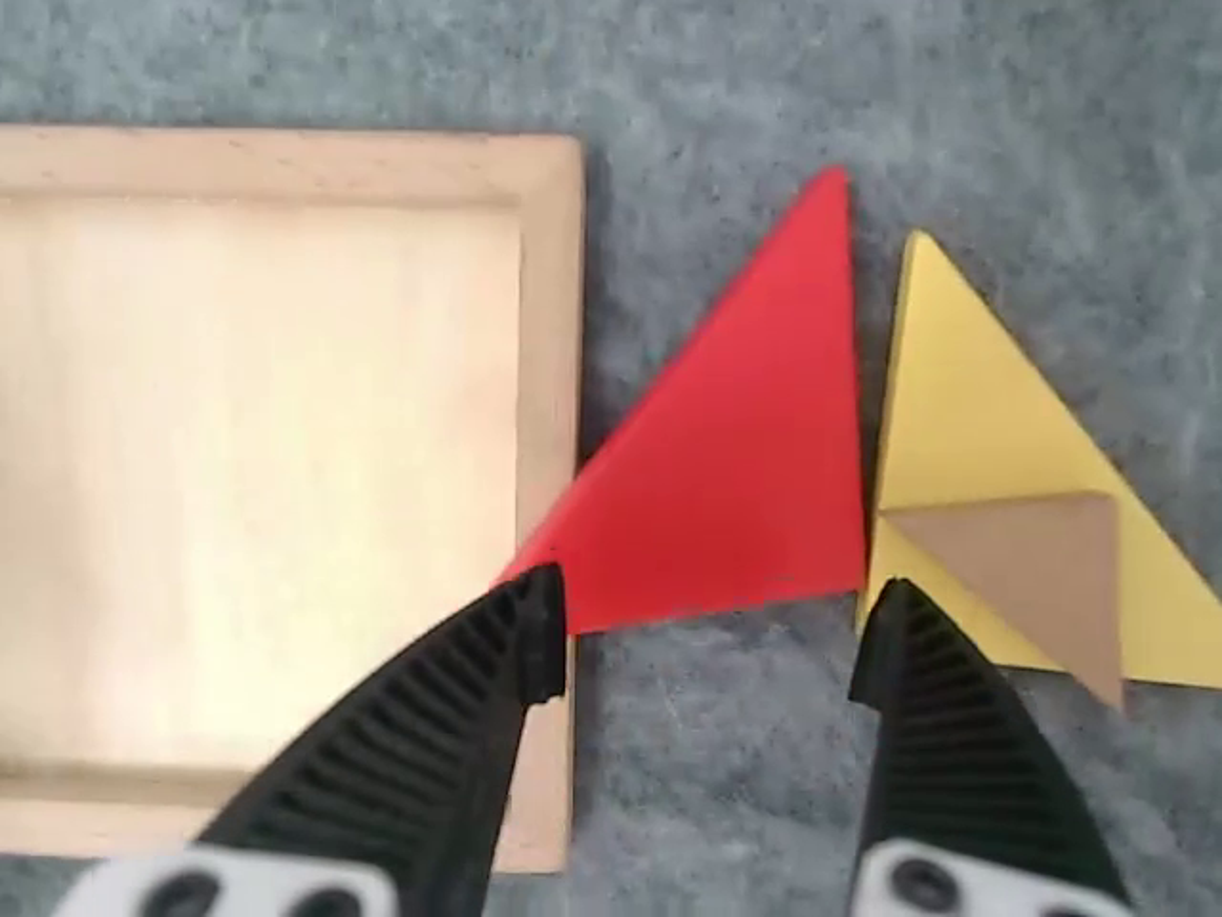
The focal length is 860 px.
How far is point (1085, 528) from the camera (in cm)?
13.4
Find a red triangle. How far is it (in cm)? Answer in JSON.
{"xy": [718, 505], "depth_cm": 14.1}
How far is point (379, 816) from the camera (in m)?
0.083
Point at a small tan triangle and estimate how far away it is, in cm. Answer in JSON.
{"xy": [1033, 554], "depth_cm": 13.5}
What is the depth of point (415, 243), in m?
0.149
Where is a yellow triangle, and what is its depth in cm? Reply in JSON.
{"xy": [978, 428], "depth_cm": 14.3}
